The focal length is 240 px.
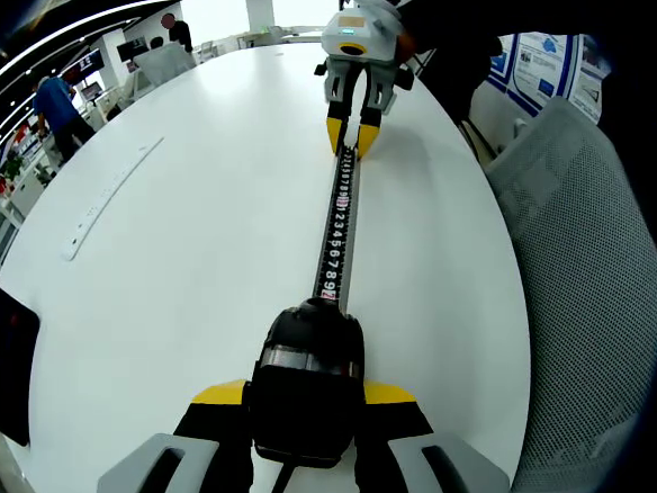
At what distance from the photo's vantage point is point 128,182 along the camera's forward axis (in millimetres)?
283

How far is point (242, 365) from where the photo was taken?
0.150m

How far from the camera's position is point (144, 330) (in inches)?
6.16

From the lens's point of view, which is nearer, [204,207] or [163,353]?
[163,353]

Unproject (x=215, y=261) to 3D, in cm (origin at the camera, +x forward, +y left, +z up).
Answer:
(20.0, 10.3, -1.3)

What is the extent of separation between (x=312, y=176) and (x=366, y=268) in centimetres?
13.2

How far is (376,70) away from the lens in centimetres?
21.8

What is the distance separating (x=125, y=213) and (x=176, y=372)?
242 millimetres

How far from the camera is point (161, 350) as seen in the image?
0.487ft

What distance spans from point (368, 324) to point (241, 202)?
180 millimetres

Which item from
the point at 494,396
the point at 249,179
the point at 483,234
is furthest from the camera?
the point at 249,179

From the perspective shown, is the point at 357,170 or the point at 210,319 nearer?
the point at 210,319

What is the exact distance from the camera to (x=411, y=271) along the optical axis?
7.92 inches

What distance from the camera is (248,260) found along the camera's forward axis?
0.663ft

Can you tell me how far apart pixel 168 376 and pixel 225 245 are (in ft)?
0.425

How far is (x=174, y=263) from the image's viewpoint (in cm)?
19.7

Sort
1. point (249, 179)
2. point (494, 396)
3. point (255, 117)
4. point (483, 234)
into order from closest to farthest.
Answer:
point (494, 396) → point (483, 234) → point (249, 179) → point (255, 117)

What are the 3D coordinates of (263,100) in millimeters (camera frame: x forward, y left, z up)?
(433, 132, 317)

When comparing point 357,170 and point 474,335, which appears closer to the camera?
point 474,335

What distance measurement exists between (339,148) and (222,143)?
0.185 meters

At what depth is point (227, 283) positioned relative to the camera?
18.9cm

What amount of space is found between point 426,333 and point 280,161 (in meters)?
0.254

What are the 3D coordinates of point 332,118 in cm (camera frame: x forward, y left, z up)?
(26.0, -0.7, 15.5)
